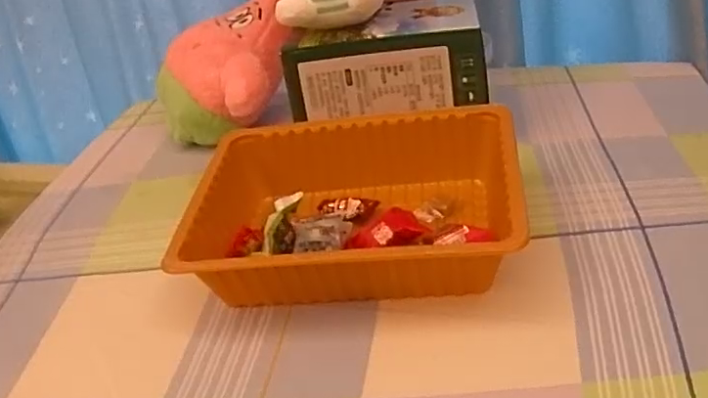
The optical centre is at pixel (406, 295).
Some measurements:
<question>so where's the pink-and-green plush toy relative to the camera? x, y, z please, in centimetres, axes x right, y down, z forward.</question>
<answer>[-21.8, -25.0, 77.4]</answer>
